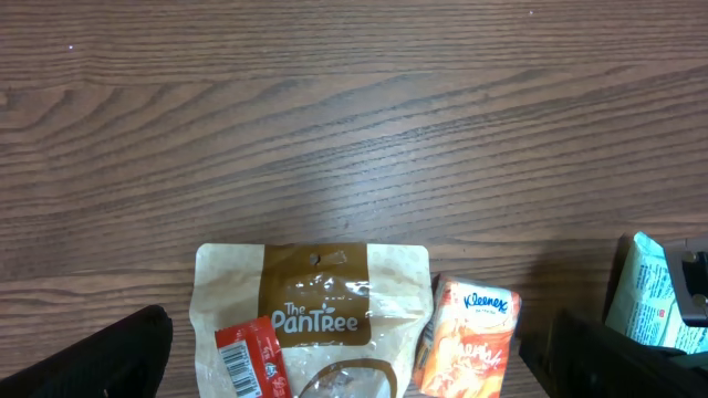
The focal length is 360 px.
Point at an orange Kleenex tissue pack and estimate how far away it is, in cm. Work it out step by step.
Position in the image: (468, 338)
Endpoints: (432, 334), (509, 352)
Apparent span = √((509 - 432)² + (352 - 334)²) = 79 px
Actual span ≈ 5.1 cm
Depth = focal length × actual span / apparent span = 360 × 5.1 / 79 = 23.2 cm
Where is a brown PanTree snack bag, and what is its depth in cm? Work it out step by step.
Position in the image: (313, 307)
Endpoints: (190, 321), (427, 321)
Apparent span = 427 - 190 = 237 px
Actual span ≈ 14.9 cm
Depth = focal length × actual span / apparent span = 360 × 14.9 / 237 = 22.6 cm
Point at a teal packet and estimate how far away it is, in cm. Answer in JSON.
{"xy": [648, 297], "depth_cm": 24.3}
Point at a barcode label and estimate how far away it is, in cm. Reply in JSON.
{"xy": [239, 369], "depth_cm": 20.2}
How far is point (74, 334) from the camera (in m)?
0.23
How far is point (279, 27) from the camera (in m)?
0.25
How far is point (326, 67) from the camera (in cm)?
25.2
